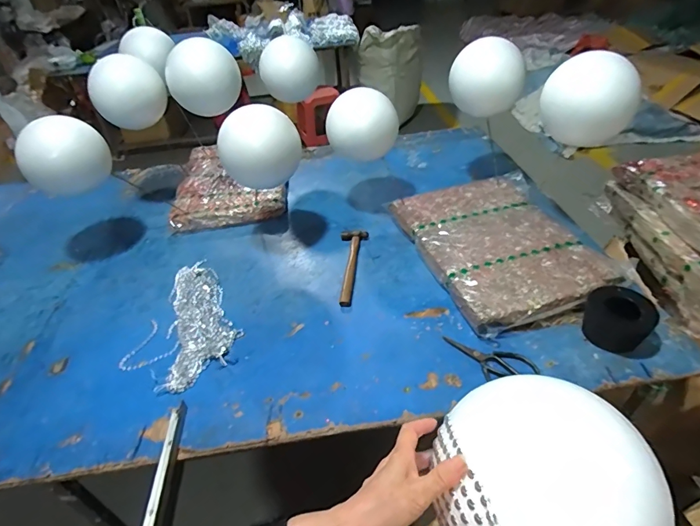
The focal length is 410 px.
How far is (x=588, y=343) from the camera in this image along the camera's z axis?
2.665 feet

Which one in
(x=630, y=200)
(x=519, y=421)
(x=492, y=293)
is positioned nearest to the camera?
(x=519, y=421)

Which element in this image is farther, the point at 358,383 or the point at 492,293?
the point at 492,293

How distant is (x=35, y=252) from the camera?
4.287 feet

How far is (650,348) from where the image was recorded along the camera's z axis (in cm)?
79.7

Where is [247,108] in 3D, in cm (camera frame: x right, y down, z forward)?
(-24.3, -36.8, 97.0)

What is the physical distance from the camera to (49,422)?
2.599 feet

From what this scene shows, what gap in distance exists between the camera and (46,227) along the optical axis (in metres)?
1.365

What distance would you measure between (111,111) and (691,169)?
5.648 ft

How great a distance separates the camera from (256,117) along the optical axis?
94.1 cm

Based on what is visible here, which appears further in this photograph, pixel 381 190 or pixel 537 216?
pixel 381 190

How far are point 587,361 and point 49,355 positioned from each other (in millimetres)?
1177

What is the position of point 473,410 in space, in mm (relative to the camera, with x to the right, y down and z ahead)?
(123, 147, 406)

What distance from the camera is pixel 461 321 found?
0.886 m

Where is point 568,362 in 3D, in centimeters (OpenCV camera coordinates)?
(42.0, 19.1, 78.5)

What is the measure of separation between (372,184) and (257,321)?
654 millimetres

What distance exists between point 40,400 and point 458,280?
2.984 feet

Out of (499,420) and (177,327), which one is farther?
(177,327)

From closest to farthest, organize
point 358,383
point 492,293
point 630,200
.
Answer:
point 358,383 → point 492,293 → point 630,200

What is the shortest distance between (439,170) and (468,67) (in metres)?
0.414

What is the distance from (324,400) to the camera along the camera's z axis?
0.761 m

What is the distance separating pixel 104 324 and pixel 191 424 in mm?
431

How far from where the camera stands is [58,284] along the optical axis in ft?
3.609
